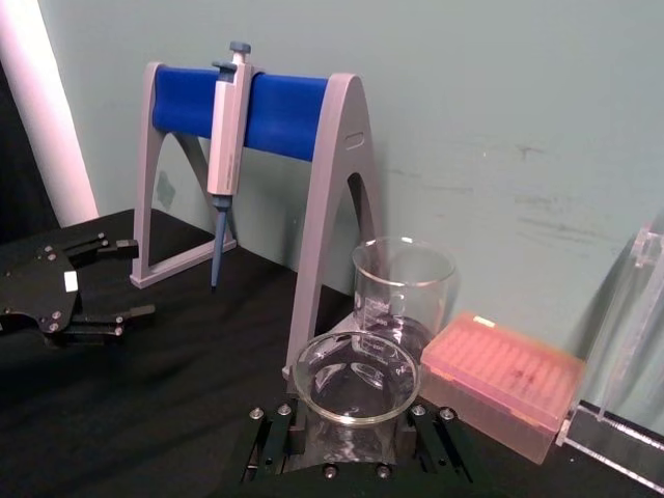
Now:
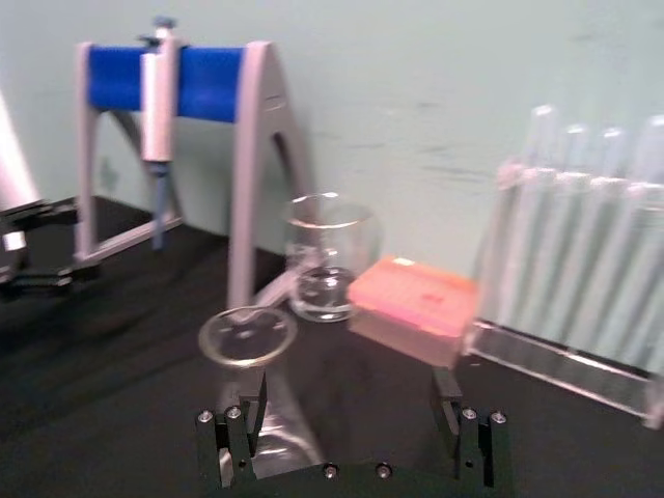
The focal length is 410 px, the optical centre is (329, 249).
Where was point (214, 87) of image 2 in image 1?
[288, 120]
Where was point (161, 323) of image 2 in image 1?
[213, 366]
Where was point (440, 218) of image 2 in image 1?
[533, 277]
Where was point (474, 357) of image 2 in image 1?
[567, 448]
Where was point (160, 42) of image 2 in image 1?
[233, 69]
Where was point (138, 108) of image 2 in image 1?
[206, 136]
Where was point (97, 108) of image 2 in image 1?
[162, 130]
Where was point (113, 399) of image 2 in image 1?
[160, 460]
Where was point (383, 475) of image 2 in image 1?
on the gripper
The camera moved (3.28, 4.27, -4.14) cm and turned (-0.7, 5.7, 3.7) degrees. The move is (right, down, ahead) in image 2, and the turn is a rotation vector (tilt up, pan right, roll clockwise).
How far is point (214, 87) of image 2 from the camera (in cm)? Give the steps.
In image 1: (288, 120)
Lens distortion: small
With the camera's turn undone = (288, 120) rotated by (0.7, -5.7, -3.7) degrees = (237, 117)
Parallax in y = 117 - 87 = 30 px
Pixels from centre = 117 - 249 = -132 px
Depth = (focal length × move down - pixels from centre × move ahead) / parallax = (410 × 4.27 - (-132) × (-4.14)) / 30 = (1750.7 - 546.48) / 30 = 1204.22 / 30 = 40.1 cm
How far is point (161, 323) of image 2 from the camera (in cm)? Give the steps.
In image 1: (213, 366)
Lens distortion: small
With the camera's turn undone = (213, 366) rotated by (0.7, -5.7, -3.7) degrees = (176, 373)
Parallax in y = 373 - 323 = 50 px
Pixels from centre = 373 - 249 = 124 px
Depth = (focal length × move down - pixels from centre × move ahead) / parallax = (410 × 4.27 - 124 × (-4.14)) / 50 = (1750.7 - (-513.36)) / 50 = 2264.06 / 50 = 45.3 cm
